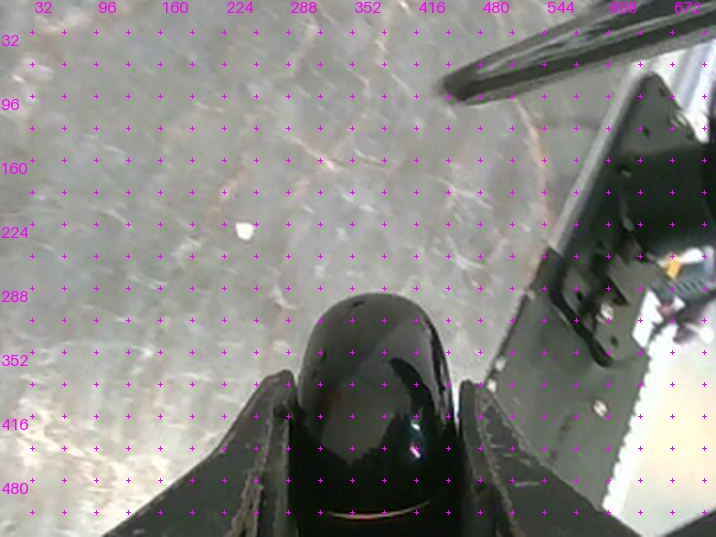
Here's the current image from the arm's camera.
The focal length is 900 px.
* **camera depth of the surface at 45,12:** 32.3cm
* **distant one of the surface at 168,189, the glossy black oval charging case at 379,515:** the surface at 168,189
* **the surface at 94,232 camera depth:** 32.5cm
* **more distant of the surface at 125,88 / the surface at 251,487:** the surface at 125,88
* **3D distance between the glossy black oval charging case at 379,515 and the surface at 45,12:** 26.6cm
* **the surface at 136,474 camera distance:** 32.2cm
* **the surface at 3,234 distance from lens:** 30.3cm
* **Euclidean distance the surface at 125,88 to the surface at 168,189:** 4.1cm
